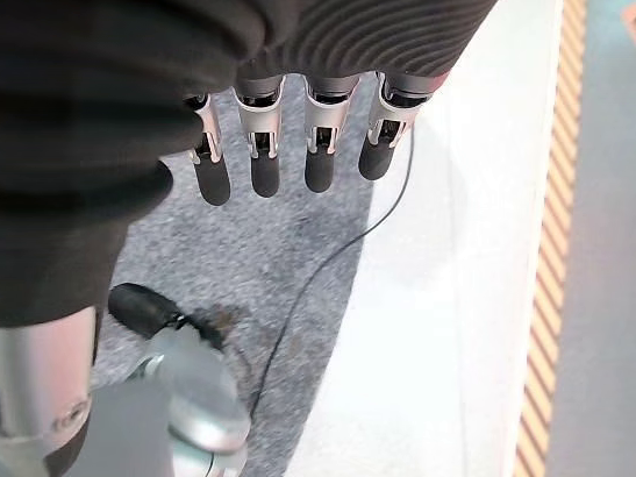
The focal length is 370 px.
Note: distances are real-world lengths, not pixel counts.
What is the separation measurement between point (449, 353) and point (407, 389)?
12.0cm

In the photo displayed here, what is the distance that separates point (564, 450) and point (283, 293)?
2.286 feet

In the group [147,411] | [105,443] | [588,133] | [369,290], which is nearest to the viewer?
[105,443]

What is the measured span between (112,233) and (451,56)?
0.10 metres

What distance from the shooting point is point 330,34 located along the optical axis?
3.34 inches

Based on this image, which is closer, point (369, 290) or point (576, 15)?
point (369, 290)

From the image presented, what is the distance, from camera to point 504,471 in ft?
2.40

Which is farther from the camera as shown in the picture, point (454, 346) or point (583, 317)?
point (583, 317)

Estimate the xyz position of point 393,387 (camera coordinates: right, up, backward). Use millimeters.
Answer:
(145, -287, -694)

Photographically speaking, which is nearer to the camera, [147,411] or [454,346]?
[147,411]

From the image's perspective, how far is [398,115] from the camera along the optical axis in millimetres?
143

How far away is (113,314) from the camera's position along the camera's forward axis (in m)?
0.56

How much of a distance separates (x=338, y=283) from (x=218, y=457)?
467mm

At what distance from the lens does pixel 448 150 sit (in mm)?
885

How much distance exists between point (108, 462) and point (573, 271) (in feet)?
3.38

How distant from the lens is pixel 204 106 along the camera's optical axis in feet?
0.41

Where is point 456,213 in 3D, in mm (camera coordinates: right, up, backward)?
(304, 52, -848)

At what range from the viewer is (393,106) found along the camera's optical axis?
0.14m

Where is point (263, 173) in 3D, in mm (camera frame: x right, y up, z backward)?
(-28, 32, -188)

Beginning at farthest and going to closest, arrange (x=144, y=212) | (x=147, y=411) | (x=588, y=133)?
(x=588, y=133) > (x=147, y=411) > (x=144, y=212)

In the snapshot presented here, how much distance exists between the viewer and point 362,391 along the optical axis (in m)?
0.67

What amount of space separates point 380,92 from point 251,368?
56.7cm

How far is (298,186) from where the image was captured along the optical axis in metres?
0.73
